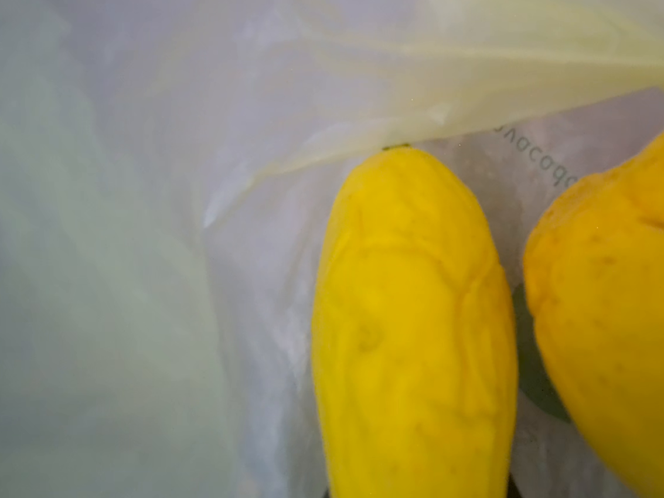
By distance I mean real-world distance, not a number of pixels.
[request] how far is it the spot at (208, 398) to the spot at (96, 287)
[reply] Looks like 6.2 cm.
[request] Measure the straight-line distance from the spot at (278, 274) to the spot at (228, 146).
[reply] Around 5.3 cm, point to point.
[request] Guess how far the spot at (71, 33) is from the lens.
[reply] It's 21.0 cm away.
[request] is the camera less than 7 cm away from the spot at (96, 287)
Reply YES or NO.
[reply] NO
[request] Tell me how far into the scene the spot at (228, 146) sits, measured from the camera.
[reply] Maybe 15.9 cm.
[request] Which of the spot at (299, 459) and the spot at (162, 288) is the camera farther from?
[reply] The spot at (162, 288) sits farther back.
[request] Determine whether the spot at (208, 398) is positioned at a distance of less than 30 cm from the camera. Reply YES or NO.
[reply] YES
